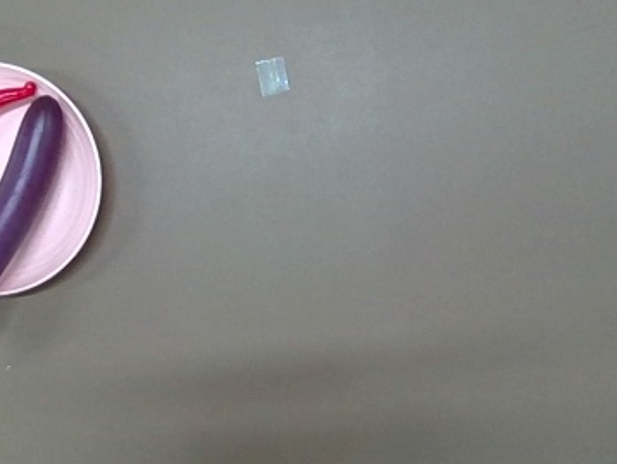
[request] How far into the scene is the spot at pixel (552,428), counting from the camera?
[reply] ~58.8 centimetres
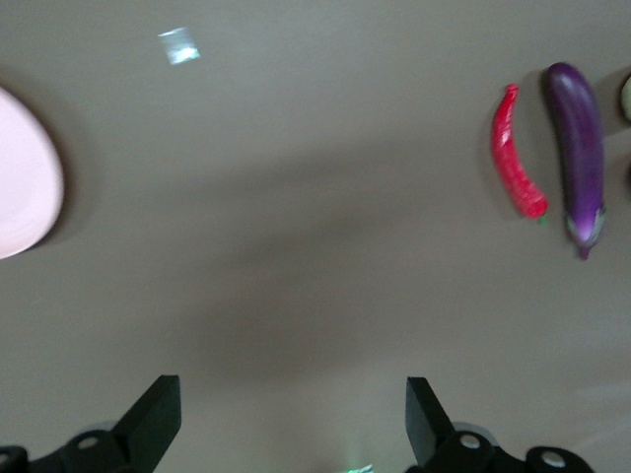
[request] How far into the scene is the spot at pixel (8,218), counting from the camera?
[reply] ~42.3 centimetres
